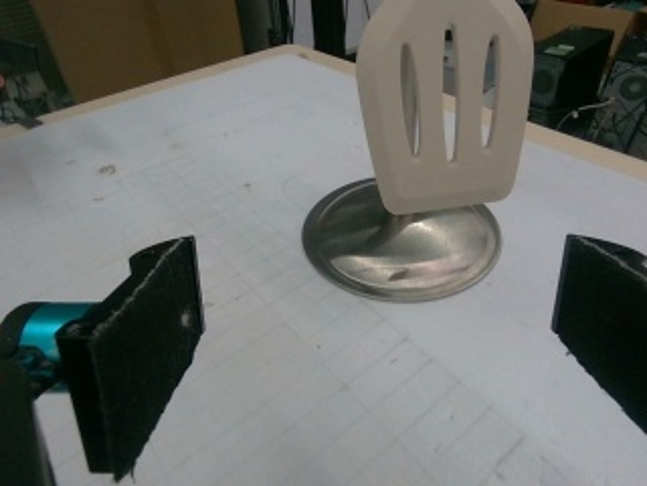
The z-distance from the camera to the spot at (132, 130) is 514mm.
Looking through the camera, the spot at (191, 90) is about 606mm away.
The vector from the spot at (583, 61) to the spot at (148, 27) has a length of 1617mm.
